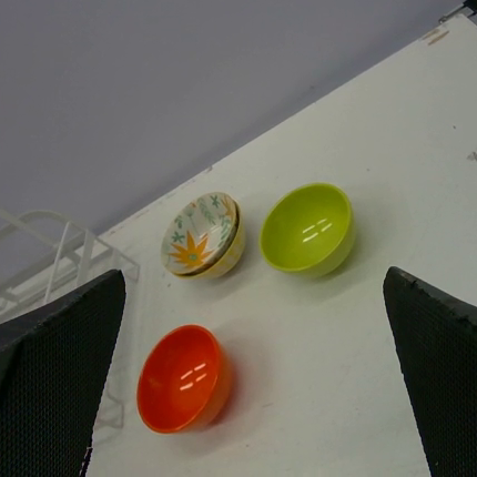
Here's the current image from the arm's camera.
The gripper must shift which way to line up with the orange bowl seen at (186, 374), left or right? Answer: My answer: left.
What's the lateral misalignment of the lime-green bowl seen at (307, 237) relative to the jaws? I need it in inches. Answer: For the lime-green bowl seen at (307, 237): 2.3 in right.
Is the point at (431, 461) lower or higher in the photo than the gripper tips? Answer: In the photo, the point at (431, 461) appears lower than the gripper tips.
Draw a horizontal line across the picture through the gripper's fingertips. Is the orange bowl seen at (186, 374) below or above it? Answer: In the picture, the orange bowl seen at (186, 374) is below the gripper's fingertips.
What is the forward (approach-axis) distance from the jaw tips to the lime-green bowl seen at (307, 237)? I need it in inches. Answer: Estimated 8.8 in.
